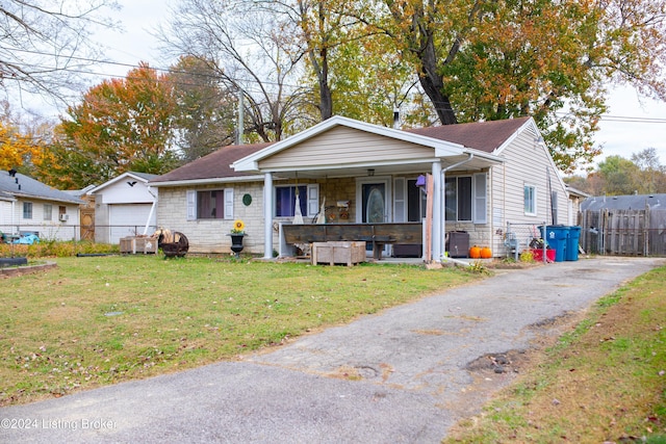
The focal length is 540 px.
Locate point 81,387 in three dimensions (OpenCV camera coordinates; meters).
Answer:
(-2.26, 1.49, 4.88)

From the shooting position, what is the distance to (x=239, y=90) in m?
29.1

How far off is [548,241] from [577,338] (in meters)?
11.2

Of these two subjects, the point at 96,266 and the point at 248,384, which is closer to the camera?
the point at 248,384

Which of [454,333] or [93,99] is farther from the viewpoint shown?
[93,99]

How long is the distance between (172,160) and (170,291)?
30.3 meters

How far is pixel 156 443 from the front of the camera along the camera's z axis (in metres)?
3.49

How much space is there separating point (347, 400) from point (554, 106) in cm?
2435

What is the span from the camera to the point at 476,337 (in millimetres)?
6207

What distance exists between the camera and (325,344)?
6.05 metres

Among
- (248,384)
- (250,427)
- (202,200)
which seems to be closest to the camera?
(250,427)

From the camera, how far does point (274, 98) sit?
32.0 m

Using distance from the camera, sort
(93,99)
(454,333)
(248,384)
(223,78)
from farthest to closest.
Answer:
(223,78) > (93,99) > (454,333) > (248,384)

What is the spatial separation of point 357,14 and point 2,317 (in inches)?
873

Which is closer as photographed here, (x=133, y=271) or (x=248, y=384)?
(x=248, y=384)

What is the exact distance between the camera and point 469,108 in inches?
1007

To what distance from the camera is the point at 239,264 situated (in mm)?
14703

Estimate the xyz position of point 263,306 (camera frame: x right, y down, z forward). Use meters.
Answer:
(-1.03, 1.26, 8.09)

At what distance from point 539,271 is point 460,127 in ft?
22.3

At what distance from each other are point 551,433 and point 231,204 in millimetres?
16559

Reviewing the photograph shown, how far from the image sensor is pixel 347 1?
25125 mm

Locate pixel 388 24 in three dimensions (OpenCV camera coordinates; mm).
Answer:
(2628, -9332, 25656)

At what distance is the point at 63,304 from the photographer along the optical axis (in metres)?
8.28
